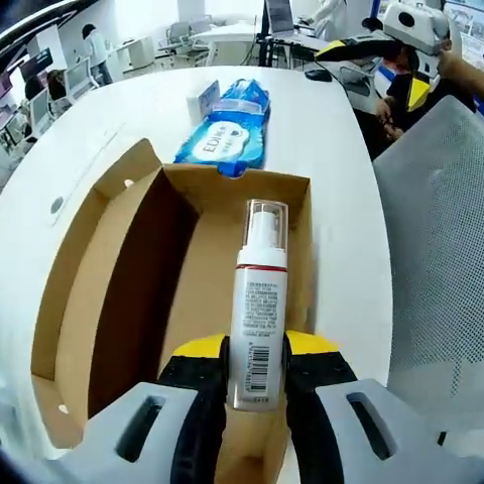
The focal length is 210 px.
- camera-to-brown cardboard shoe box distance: 7.1 in
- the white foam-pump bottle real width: 1.1 in
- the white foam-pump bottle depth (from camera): 4.3 in
